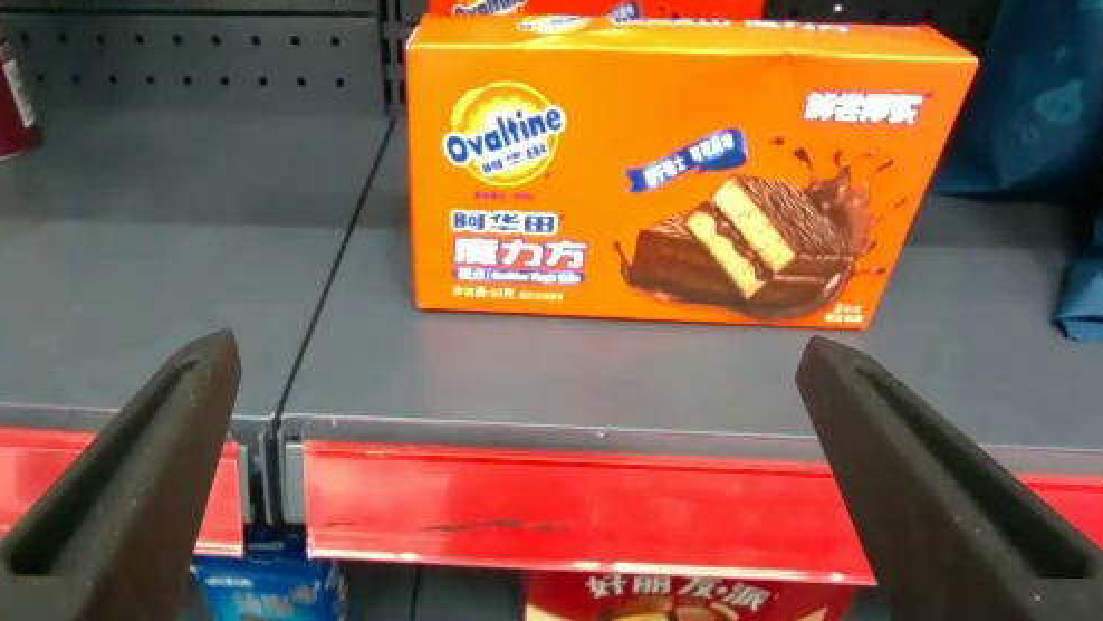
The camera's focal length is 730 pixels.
- the orange cake box depth (from camera): 10 in
- required jaw opening for the orange cake box: 4 in
- the orange cake box length: 7 in
